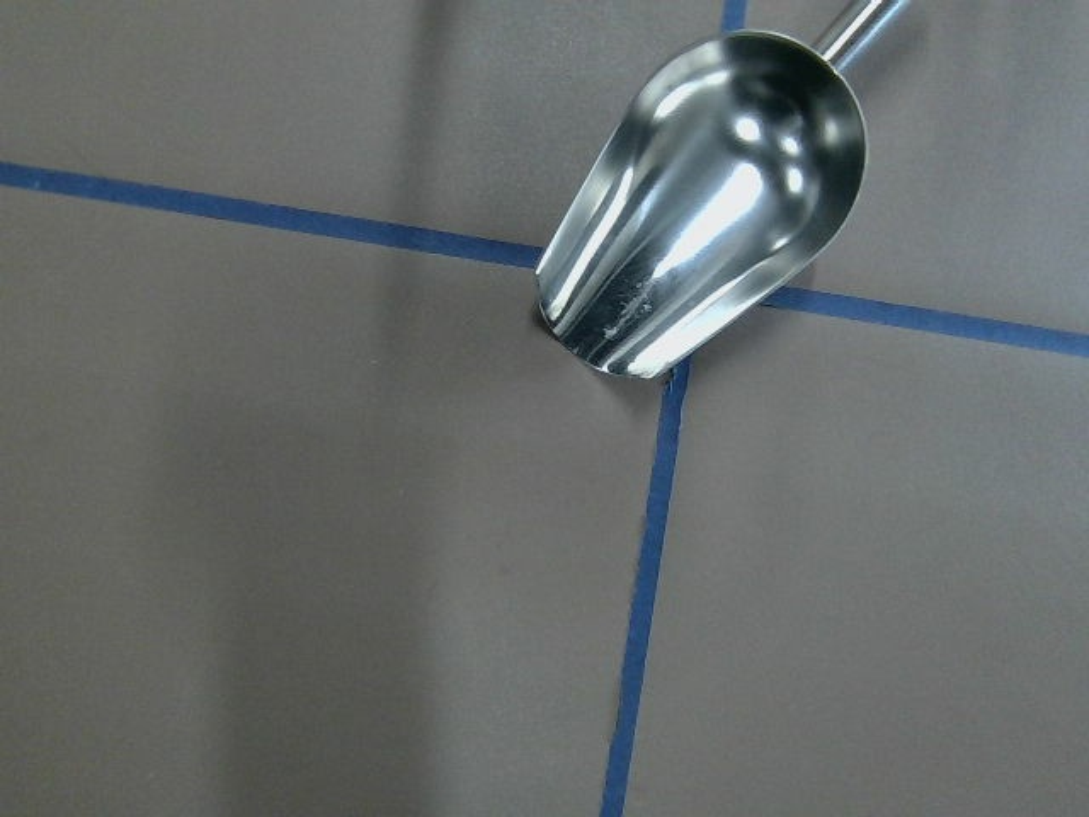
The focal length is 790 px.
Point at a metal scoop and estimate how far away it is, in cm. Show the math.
Pixel: (724, 179)
Endpoints: (608, 371), (807, 48)
Size in pixels = √((807 - 608)² + (371 - 48)²) = 379 px
True size ≈ 14.7 cm
Distance from the camera = focal length × true size / size in pixels = 790 × 14.7 / 379 = 30.6 cm
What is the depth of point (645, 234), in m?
0.326
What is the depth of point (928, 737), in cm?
34.9
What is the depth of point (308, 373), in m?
0.342
